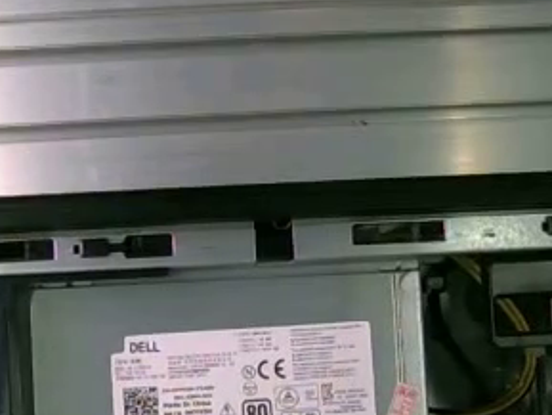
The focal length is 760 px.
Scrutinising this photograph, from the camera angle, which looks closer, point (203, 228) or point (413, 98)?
point (203, 228)

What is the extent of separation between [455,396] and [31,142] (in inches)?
9.84

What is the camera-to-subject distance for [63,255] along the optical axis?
0.210m

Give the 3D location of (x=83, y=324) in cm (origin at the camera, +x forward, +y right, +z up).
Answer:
(21.6, -5.7, -3.4)

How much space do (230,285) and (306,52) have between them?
0.702 feet

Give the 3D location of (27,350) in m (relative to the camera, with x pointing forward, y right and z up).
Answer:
(0.212, -0.072, -0.041)

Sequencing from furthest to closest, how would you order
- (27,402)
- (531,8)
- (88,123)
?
1. (531,8)
2. (88,123)
3. (27,402)

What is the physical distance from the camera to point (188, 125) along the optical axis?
0.395 m

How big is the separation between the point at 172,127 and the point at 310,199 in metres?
0.191

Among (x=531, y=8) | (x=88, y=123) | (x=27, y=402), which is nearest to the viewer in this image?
(x=27, y=402)

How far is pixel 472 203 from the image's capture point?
22.4 centimetres

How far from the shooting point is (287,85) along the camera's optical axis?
40.4 cm

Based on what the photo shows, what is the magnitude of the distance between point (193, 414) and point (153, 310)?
33mm

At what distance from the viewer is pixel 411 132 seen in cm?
40.7

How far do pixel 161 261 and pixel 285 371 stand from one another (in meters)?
0.049

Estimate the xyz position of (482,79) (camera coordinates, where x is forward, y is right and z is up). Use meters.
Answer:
(0.416, 0.106, 0.065)

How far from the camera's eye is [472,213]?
225 mm

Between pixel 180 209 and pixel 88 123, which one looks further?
pixel 88 123

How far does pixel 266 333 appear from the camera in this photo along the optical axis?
22.2 centimetres

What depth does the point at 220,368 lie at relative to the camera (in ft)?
0.718

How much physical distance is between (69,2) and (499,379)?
29.2 centimetres

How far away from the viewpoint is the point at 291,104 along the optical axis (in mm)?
403

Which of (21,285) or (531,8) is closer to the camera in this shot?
(21,285)
